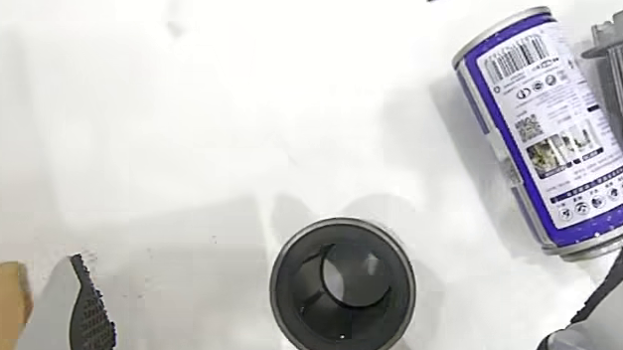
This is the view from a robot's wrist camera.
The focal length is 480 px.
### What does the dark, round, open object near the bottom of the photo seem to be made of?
Probably dark plastic

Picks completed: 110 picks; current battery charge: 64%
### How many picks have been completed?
110 picks have been completed.

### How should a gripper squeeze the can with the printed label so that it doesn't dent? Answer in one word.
Gently

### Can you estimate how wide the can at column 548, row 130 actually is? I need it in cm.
It measures about 4.4 cm.

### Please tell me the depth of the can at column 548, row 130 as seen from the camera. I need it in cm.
I'd estimate 18.0 cm.

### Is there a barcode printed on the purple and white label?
Yes, there is a barcode near one end of the label.

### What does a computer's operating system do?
It manages the computer's hardware and lets other programs run on it.

